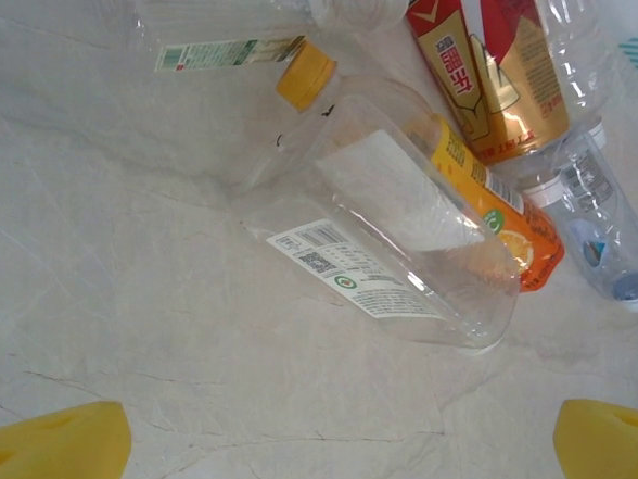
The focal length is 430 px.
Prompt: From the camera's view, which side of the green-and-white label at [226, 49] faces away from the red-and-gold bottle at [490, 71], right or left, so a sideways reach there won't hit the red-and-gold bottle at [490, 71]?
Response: left

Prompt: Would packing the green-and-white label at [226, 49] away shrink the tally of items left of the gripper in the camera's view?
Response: yes

